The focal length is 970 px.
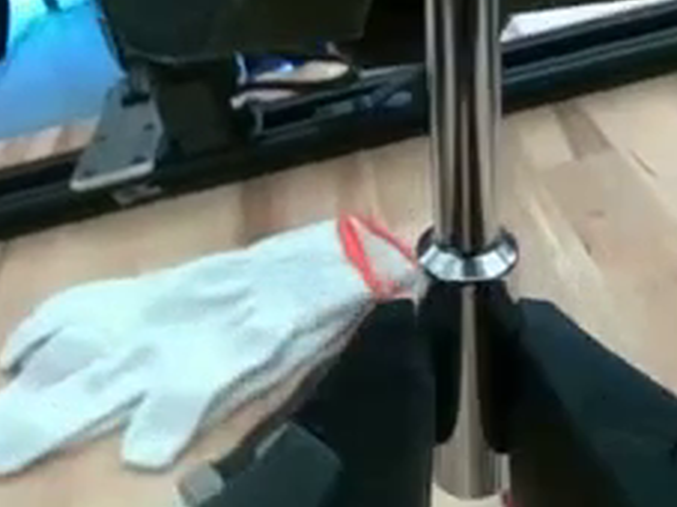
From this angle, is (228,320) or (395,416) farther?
(228,320)

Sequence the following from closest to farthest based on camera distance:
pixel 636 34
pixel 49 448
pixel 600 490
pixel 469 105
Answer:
pixel 600 490
pixel 469 105
pixel 49 448
pixel 636 34

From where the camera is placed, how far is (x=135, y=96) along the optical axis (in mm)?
664

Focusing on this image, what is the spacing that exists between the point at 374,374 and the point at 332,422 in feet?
0.034

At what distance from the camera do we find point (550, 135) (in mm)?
532

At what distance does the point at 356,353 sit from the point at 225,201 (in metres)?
0.476

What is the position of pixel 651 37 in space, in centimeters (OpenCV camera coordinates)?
(18.9, -13.0, 56.8)

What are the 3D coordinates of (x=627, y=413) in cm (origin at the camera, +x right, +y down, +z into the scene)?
(2.3, 1.3, 7.6)

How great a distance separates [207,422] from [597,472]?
1.077 ft

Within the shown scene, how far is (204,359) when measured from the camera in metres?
0.404

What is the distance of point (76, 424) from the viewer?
1.305ft

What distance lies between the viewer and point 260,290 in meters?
0.432

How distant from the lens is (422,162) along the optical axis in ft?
1.777

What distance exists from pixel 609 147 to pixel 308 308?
194 mm

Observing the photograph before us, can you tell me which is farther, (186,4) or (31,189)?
(31,189)

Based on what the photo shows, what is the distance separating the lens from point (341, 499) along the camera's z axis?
6.4 centimetres

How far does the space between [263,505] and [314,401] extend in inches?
0.68

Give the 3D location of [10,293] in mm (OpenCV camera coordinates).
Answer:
(-175, 21, 526)

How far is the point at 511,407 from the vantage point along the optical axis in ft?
0.300

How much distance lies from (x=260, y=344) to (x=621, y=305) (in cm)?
14.8

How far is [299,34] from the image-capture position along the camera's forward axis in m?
0.108

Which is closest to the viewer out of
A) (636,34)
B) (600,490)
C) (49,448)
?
(600,490)

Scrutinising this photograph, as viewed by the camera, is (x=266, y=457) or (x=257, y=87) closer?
(x=266, y=457)
